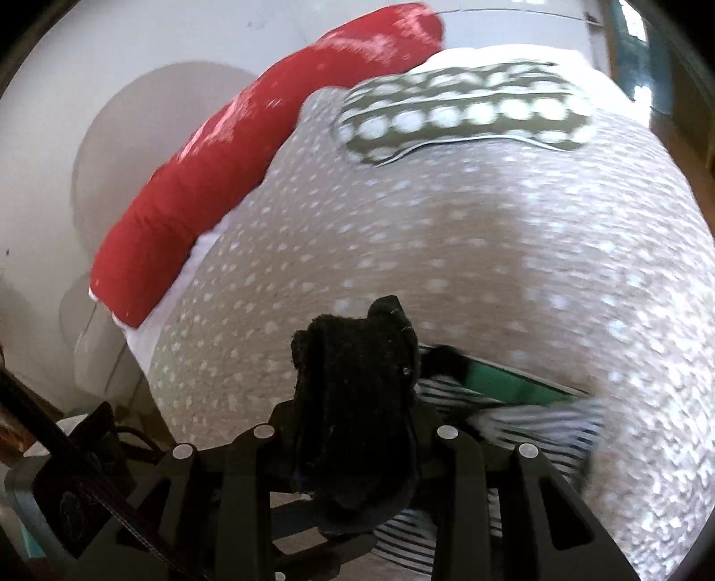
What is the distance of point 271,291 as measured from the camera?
0.331m

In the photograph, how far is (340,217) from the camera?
35.2 centimetres

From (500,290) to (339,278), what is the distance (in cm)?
16.3

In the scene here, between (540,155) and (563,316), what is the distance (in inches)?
9.62

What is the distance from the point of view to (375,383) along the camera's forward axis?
0.086m

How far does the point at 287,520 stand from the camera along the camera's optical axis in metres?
0.103

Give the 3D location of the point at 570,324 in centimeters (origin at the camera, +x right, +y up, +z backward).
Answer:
(17.4, -1.4, -16.9)

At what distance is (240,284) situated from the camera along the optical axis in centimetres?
36.5

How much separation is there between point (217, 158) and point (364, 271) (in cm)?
42.4

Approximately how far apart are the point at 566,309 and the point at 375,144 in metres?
0.321

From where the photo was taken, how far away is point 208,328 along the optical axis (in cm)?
34.8

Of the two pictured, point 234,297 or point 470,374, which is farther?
point 234,297

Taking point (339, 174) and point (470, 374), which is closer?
point (470, 374)

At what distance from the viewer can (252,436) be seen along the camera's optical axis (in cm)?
7.5

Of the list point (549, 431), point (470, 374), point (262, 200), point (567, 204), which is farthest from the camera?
point (262, 200)

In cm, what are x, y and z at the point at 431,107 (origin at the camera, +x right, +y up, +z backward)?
(10.3, 26.5, -28.3)

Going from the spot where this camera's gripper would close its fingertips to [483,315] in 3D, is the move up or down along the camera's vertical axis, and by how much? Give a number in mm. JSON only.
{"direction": "up", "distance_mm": 30}

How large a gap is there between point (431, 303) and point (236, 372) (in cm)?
22.2

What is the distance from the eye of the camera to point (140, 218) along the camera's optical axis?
0.397 m

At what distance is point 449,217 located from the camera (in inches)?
10.78

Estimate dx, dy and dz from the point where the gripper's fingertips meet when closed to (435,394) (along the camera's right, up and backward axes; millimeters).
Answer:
(58, -26, -54)

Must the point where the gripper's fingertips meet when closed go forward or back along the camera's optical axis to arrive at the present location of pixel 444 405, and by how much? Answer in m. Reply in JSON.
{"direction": "forward", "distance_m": 0.048}

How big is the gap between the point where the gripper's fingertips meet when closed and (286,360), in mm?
155

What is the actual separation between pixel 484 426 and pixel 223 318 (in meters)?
0.333

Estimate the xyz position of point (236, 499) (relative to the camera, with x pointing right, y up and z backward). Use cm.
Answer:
(-2.8, -4.7, -5.0)

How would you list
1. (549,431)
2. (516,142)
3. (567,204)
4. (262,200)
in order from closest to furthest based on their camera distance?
(549,431) < (567,204) < (516,142) < (262,200)

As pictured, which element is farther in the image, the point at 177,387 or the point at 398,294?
the point at 177,387
